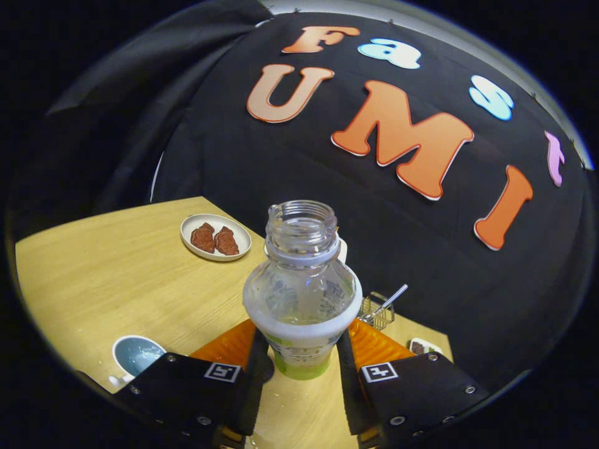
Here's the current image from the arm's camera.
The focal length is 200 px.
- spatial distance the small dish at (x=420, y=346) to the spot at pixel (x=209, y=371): 54 cm
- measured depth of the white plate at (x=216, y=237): 53 cm
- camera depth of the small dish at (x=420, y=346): 36 cm
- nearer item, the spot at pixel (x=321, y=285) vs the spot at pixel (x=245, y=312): the spot at pixel (x=321, y=285)
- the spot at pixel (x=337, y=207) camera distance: 57 cm
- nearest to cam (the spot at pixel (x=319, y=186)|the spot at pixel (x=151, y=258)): the spot at pixel (x=151, y=258)
